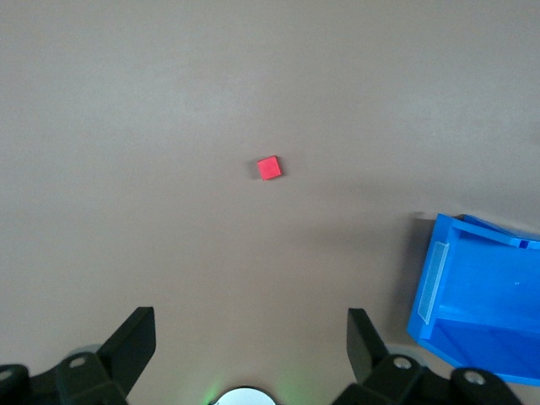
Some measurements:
the point at (316, 255) z-depth: 642 mm
depth of the red cube located at (268, 168): 585 mm
est. distance the bin located at (472, 295) to the red cube located at (268, 168): 484 mm
d(the point at (128, 278), the point at (511, 284)): 770 mm
